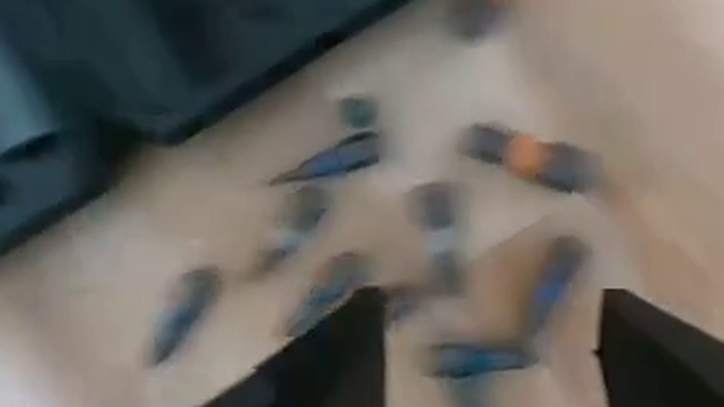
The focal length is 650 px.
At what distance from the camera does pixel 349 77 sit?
13.2 centimetres

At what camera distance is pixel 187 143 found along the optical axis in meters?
0.140

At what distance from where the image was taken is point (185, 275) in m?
0.142

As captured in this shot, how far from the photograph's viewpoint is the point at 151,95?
0.124 meters

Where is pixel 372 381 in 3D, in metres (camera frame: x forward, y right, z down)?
(0.086, 0.002, 0.024)

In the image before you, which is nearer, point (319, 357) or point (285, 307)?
point (319, 357)

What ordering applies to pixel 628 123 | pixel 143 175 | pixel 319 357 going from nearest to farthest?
pixel 319 357
pixel 628 123
pixel 143 175

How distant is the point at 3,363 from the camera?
0.501ft

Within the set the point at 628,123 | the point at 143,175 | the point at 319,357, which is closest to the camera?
the point at 319,357

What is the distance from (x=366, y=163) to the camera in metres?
0.132

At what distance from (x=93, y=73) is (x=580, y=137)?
91 millimetres

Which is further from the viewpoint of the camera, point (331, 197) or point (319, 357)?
point (331, 197)

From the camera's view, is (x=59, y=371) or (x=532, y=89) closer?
(x=532, y=89)

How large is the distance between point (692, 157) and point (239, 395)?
95 millimetres

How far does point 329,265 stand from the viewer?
0.445 feet

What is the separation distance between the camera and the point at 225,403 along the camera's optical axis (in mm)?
68

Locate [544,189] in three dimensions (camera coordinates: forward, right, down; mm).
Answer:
(125, 36, -3)

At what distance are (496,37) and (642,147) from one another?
0.035 m

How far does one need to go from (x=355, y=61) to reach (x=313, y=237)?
0.120 feet

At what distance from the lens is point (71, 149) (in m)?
0.128

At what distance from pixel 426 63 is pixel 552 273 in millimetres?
48

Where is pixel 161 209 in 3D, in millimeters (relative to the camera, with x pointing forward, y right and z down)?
(143, -41, 1)
